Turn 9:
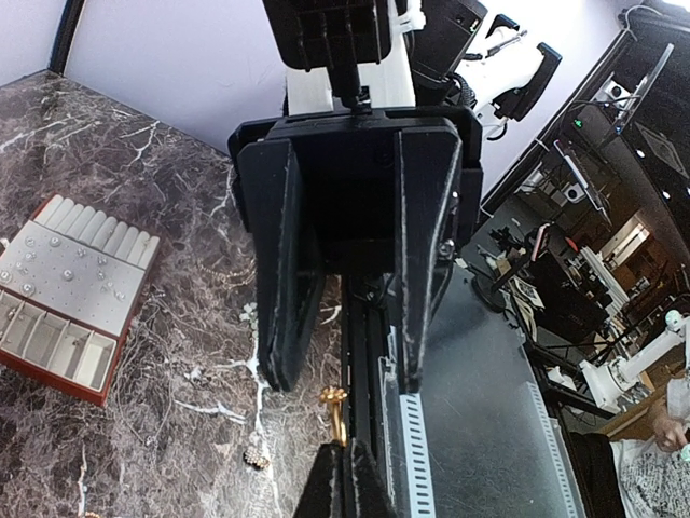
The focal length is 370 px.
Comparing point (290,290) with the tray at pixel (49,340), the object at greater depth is the tray at pixel (49,340).
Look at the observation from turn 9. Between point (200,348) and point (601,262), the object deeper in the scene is point (601,262).
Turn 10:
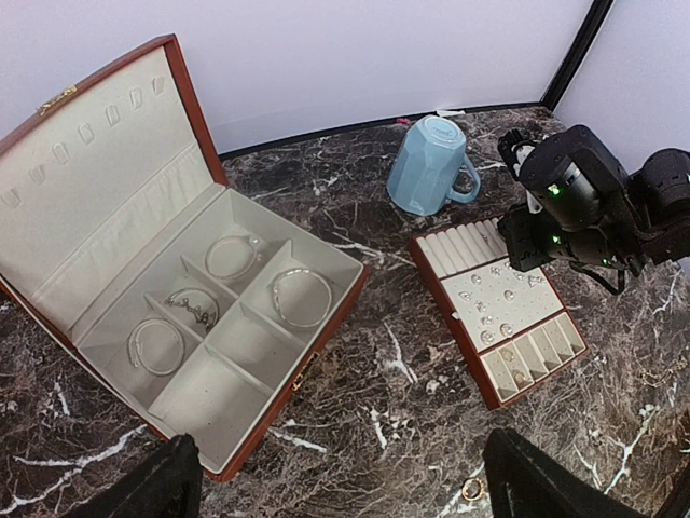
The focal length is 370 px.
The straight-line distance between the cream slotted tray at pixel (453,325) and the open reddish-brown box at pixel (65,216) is 38.3 cm.
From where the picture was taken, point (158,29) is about 31.7 cm away.
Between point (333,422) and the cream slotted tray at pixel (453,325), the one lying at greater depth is the cream slotted tray at pixel (453,325).
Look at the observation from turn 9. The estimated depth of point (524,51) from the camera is 32.3 cm.
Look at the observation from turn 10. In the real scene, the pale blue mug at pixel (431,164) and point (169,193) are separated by 28.3 cm, point to point.
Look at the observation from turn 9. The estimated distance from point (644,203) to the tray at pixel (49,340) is 540.7 cm.
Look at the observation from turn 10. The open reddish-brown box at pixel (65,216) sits 24.1 cm from the camera.
